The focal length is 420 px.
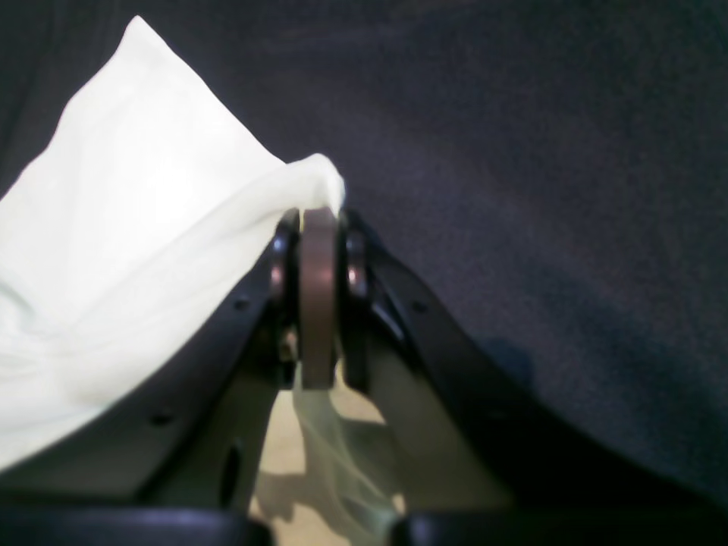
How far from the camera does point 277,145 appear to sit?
0.18 meters

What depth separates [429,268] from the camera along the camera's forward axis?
17.0 cm

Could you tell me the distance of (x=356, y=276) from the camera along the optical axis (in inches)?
3.62

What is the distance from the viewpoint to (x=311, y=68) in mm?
185

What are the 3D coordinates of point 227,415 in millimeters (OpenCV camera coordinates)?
(-22, 23, 64)

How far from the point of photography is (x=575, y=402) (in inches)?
6.28

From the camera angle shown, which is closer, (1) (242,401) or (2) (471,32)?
(1) (242,401)

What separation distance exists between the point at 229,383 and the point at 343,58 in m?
0.17

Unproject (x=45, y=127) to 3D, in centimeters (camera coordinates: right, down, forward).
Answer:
(-17.0, -7.8, 20.6)

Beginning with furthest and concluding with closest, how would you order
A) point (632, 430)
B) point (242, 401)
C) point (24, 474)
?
1. point (632, 430)
2. point (242, 401)
3. point (24, 474)

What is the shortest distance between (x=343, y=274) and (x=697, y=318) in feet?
0.45

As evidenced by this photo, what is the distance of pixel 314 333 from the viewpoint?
0.09 metres

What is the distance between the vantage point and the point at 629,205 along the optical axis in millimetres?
163

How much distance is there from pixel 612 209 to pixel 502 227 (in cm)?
3.9

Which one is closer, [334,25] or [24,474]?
[24,474]

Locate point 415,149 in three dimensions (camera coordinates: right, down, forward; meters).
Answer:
(0.021, -0.051, 0.175)

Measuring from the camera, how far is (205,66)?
0.631 ft

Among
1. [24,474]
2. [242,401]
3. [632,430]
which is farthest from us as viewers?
[632,430]

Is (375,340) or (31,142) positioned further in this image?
(31,142)

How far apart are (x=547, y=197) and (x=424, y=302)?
0.11 metres

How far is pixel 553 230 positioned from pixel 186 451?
15.3 cm

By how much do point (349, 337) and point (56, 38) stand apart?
245 millimetres

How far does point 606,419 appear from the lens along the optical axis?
15.8cm
